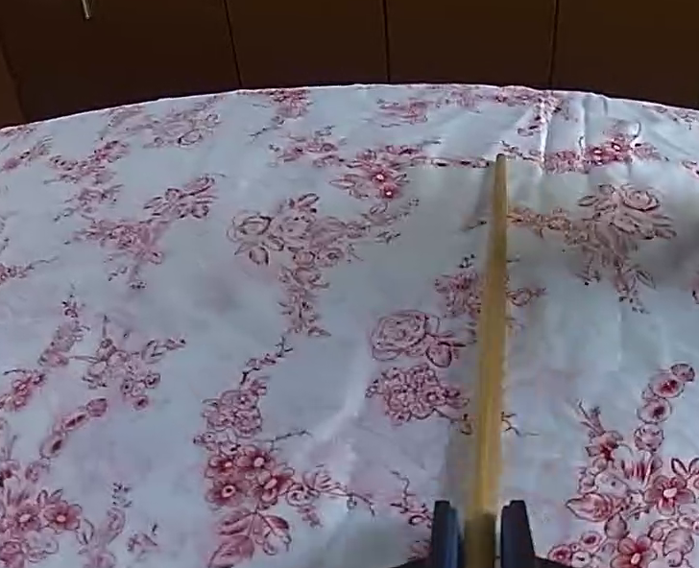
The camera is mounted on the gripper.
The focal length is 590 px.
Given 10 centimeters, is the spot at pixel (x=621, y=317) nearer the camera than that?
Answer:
No.
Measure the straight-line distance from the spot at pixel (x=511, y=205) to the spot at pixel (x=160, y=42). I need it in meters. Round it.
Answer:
1.41 meters.
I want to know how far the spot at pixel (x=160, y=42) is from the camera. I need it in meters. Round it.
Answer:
1.36 meters.
